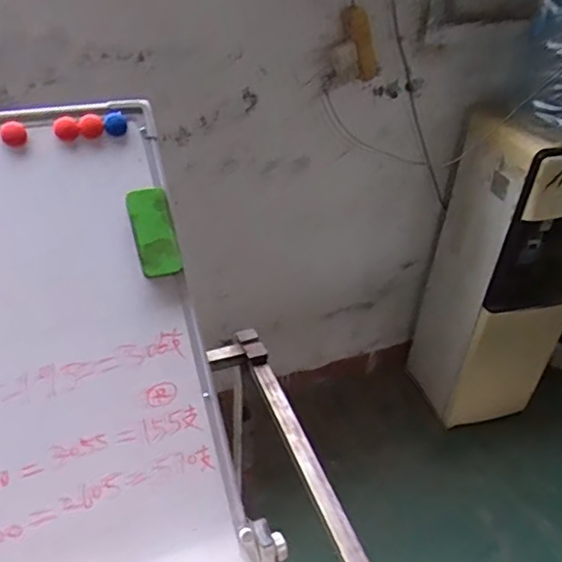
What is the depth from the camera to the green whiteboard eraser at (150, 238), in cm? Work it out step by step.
Opposite edges: (143, 188), (165, 277)
True size parallel to the image plane ≈ 11.4 cm
Size in pixels = √((165 - 143)² + (277 - 188)²) = 92 px
Focal length ≈ 580 px
Depth = focal length × true size / size in pixels = 580 × 11.4 / 92 = 71.9 cm
